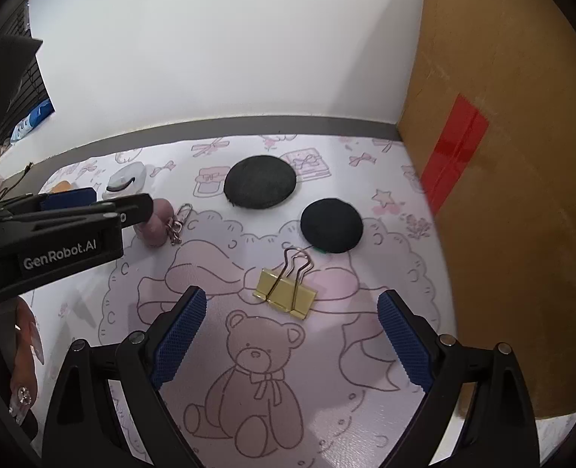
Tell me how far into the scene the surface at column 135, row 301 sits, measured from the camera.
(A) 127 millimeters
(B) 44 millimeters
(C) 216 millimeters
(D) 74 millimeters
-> A
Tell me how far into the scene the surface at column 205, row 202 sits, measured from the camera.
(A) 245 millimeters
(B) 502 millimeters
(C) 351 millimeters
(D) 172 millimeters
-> D
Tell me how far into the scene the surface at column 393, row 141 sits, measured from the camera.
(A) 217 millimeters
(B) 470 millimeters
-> A
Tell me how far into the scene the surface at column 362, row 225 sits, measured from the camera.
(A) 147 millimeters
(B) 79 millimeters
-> A
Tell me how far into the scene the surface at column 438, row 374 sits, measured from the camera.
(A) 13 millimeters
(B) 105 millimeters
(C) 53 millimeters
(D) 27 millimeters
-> C
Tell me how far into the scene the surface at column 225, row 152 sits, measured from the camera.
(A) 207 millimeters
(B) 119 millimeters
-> A
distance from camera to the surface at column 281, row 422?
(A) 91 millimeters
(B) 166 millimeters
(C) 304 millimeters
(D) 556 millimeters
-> A
